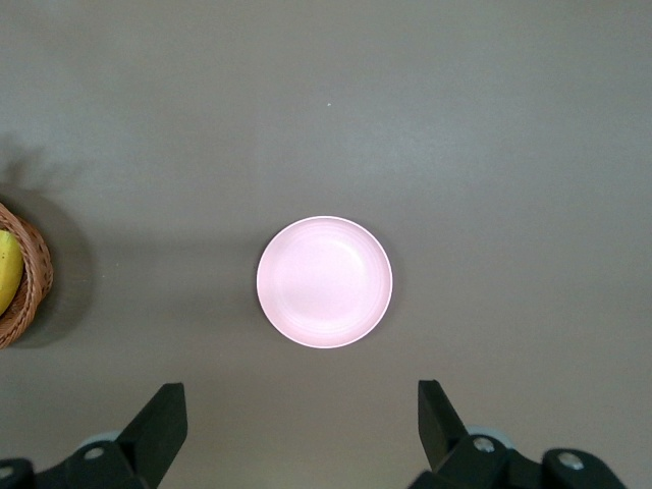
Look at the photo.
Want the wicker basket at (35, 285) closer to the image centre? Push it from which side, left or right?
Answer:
left
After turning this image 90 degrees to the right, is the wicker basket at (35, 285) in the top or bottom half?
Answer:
top
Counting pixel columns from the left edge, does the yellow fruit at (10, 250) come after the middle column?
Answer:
no
